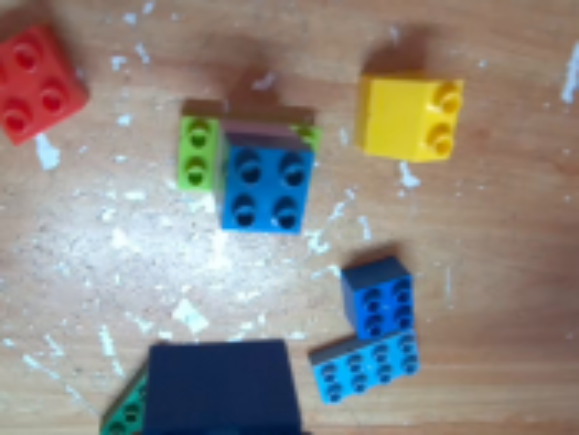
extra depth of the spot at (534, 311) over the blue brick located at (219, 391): 21 cm
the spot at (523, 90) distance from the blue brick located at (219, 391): 21 cm
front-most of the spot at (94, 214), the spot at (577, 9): the spot at (94, 214)
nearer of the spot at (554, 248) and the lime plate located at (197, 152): the lime plate located at (197, 152)
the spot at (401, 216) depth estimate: 24 cm
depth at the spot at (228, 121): 18 cm
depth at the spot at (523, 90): 23 cm
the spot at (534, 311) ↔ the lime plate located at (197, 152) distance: 24 cm
